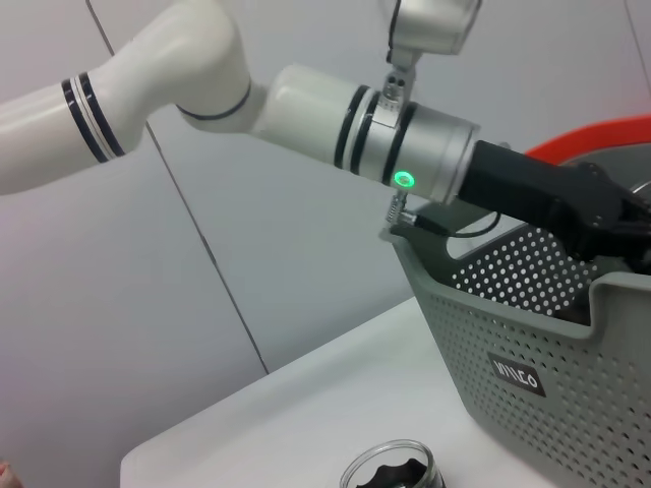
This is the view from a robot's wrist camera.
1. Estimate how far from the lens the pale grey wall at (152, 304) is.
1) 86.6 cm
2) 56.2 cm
1
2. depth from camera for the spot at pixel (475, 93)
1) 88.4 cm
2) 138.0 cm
1
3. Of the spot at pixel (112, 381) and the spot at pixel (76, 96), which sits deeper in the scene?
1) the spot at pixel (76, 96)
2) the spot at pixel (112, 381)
2
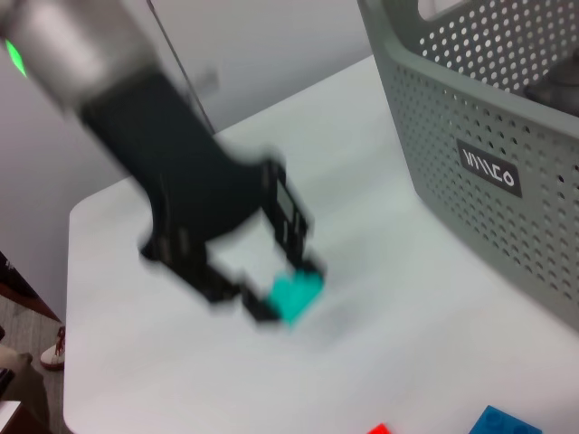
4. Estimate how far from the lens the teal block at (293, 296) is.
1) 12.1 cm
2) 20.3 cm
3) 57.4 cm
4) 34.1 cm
4
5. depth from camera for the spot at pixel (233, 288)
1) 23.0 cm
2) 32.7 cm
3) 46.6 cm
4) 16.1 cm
2
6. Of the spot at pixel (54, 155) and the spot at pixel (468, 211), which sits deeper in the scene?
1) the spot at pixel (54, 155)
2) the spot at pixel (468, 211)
1
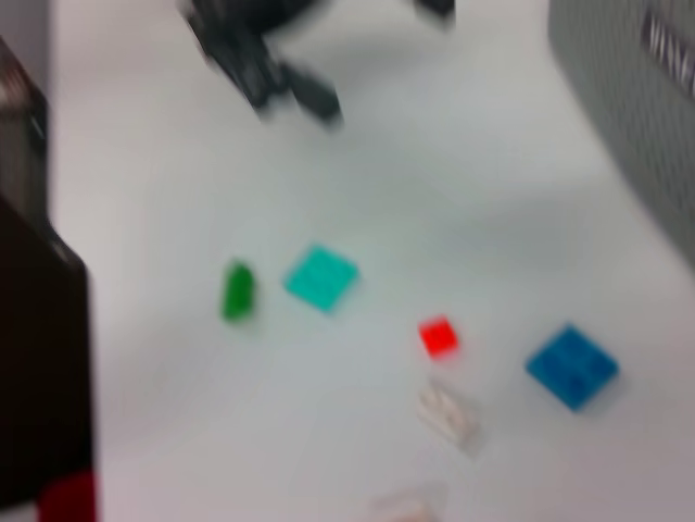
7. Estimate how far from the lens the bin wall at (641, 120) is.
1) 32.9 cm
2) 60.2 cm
1
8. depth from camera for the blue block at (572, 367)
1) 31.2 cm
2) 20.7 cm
1
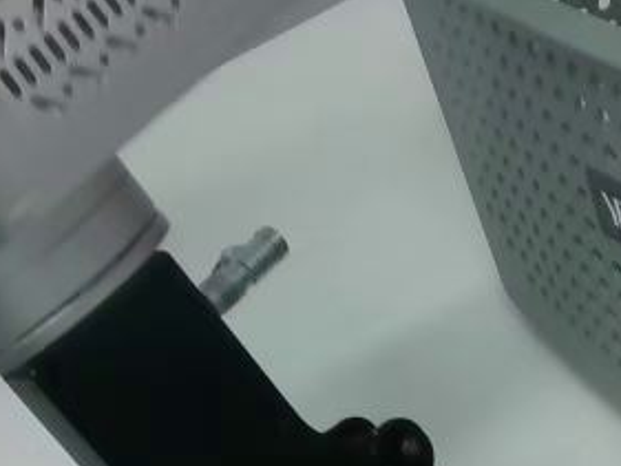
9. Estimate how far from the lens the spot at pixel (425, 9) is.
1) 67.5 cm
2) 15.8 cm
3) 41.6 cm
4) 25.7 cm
3
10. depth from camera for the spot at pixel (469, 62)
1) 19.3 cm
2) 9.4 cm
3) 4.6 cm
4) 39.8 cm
4
